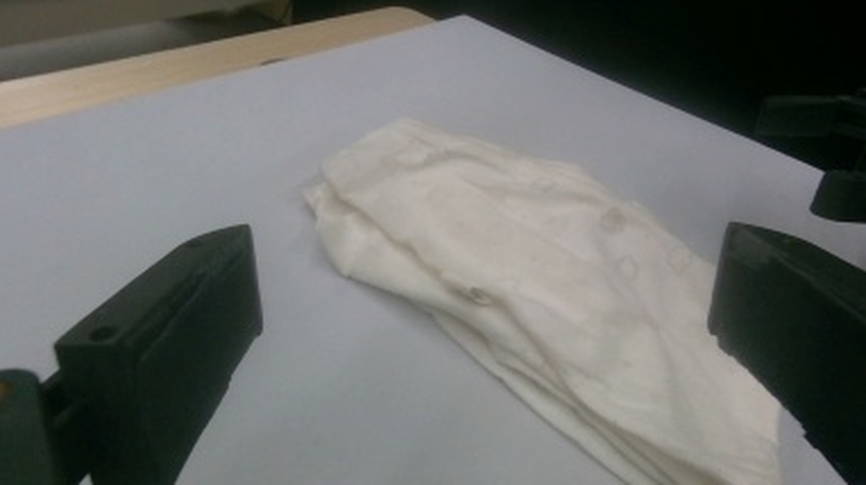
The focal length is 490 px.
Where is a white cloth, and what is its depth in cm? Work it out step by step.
Position in the image: (477, 230)
Opposite edges: (358, 141), (776, 449)
Size in the image = √((776 − 358)² + (449 − 141)²) = 519 px
Physical size ≈ 26.3 cm
Distance from the camera = focal length × physical size ÷ size in the image = 490 × 26.3 ÷ 519 = 24.8 cm
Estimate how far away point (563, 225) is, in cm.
27.1
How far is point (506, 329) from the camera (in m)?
0.227
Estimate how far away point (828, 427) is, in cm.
6.9
